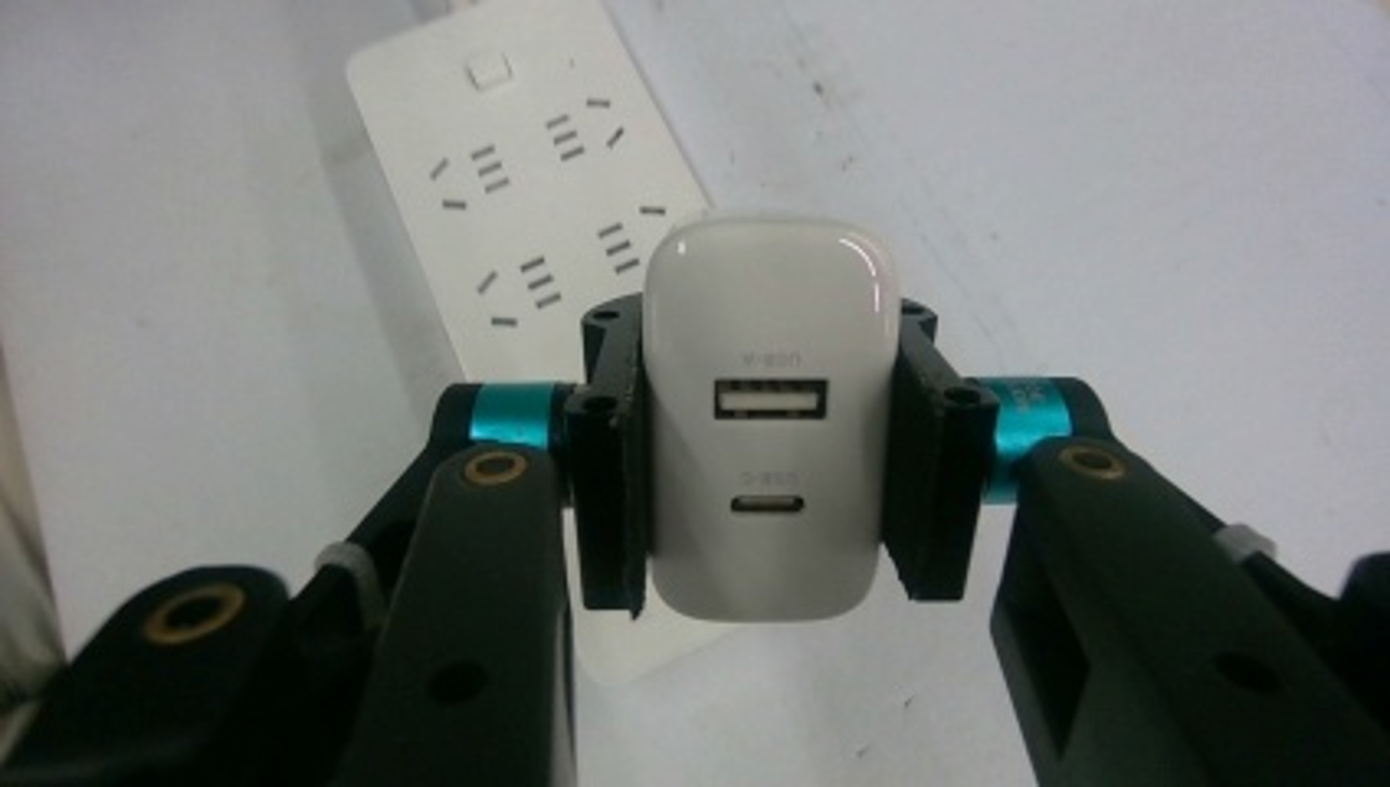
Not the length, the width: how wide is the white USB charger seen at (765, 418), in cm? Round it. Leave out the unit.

3

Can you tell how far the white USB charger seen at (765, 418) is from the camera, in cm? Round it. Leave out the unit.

9

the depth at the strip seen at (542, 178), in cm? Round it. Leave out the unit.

22

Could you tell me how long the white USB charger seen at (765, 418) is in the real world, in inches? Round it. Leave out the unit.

2

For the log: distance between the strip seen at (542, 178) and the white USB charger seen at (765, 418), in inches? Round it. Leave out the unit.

6

